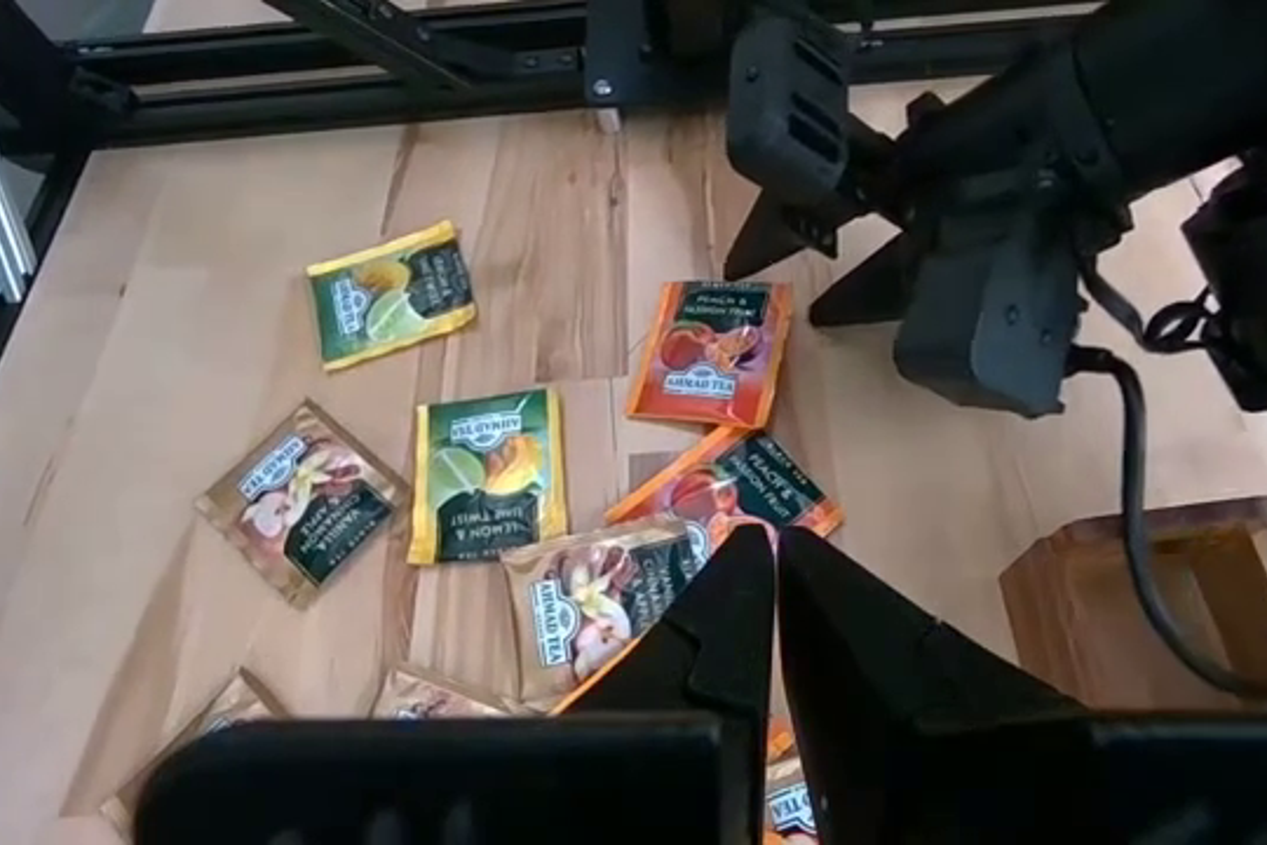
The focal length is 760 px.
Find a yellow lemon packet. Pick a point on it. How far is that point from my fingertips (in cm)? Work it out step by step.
Where the fingertips would meet: pixel (784, 552), depth ~ 10.9 cm
Yellow lemon packet: pixel (491, 480), depth ~ 32.6 cm
Forward = object depth - fingertip depth = 32.6 - 10.9 = 21.7 cm
Right of the fingertips ~ -10.5 cm
Down from the fingertips ~ 0.6 cm
Total distance = sqrt(forward**2 + right**2 + down**2) = sqrt(21.7**2 + (-10.5)**2 + 0.6**2) = 24.1 cm
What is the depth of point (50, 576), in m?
0.319
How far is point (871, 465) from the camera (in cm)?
32.5
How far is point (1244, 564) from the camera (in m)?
0.258
